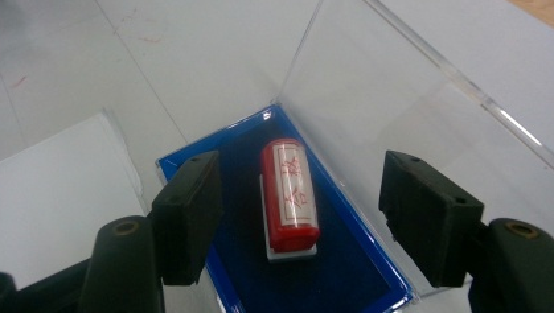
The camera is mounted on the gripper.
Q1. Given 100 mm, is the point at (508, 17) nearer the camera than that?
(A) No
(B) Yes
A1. (A) No

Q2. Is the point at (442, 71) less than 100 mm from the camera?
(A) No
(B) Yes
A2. (A) No

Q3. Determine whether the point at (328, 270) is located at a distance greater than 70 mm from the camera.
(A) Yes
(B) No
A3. (A) Yes

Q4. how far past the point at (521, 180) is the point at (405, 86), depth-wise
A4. 33 mm.

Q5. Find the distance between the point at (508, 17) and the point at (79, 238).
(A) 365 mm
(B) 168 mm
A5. (A) 365 mm

